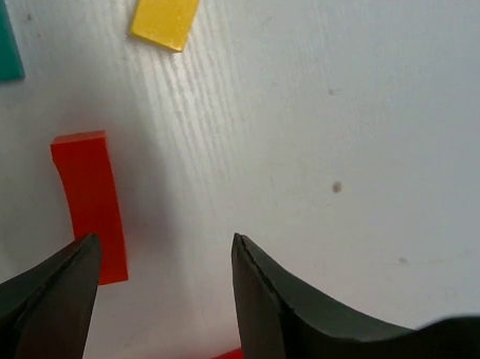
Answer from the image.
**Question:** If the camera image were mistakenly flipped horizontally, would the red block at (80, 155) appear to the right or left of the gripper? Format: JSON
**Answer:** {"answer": "right"}

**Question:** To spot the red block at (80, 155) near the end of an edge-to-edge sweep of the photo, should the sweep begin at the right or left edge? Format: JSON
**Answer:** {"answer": "right"}

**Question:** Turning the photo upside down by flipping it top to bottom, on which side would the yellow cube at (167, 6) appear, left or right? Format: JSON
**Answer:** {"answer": "left"}

